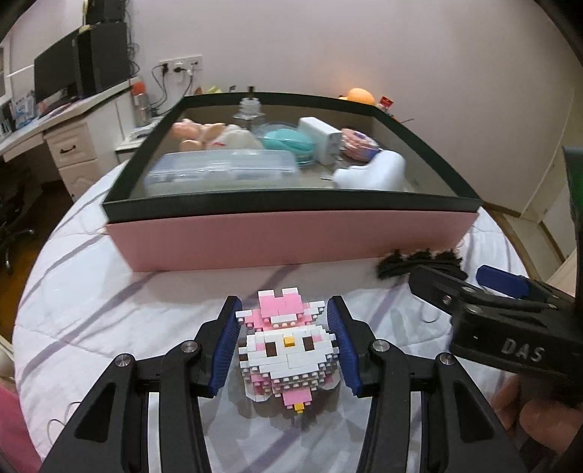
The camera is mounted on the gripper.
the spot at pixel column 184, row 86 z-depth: 37.9 inches
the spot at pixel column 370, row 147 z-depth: 9.8 inches
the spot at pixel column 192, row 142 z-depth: 6.4 inches
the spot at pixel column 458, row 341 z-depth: 2.6 inches
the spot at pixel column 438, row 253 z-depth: 6.7 inches
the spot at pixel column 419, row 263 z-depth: 6.3 inches
